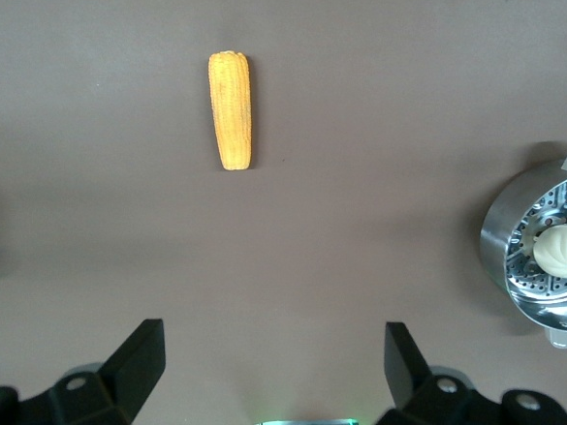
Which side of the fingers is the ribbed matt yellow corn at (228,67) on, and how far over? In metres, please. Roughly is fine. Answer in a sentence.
The off-center distance of the ribbed matt yellow corn at (228,67) from the gripper centerline is 0.08 m to the left.
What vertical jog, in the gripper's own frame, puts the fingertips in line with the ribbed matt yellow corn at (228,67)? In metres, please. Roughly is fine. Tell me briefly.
Go 0.18 m up.
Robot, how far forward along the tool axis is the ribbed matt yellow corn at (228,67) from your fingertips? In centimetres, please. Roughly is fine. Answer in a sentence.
Along where the gripper points, the separation between its tips and the ribbed matt yellow corn at (228,67) is 33 cm.
